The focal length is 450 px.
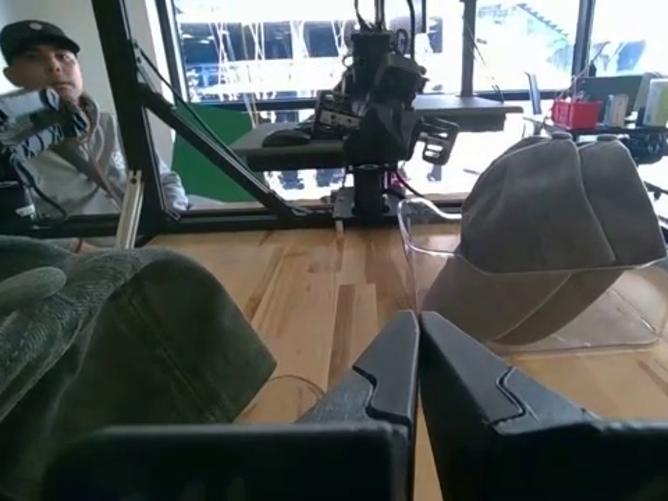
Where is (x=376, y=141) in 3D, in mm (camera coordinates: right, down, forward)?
(52, -131, 536)

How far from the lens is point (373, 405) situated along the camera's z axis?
0.061m

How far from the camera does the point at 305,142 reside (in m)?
1.293

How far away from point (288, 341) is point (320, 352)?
40 mm

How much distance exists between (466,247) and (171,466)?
0.374 meters

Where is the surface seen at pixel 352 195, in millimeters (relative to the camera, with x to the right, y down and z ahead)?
(34, -96, 783)

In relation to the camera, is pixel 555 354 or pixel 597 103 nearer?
pixel 555 354

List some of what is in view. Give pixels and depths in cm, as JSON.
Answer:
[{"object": "person", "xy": [49, 67], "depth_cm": 136.9}, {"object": "top bin", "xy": [624, 313], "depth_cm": 36.8}]

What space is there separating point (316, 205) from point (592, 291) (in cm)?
53.8

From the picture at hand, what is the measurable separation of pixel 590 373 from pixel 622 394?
0.031 meters

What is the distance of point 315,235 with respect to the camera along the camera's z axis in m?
0.726

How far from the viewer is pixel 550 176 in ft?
1.118

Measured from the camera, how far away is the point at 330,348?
0.423 meters

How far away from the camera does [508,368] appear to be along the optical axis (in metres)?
0.071

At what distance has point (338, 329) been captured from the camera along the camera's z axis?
0.454 metres

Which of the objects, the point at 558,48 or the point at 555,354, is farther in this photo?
the point at 558,48

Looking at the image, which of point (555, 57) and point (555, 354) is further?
point (555, 57)

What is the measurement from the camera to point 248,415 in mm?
348
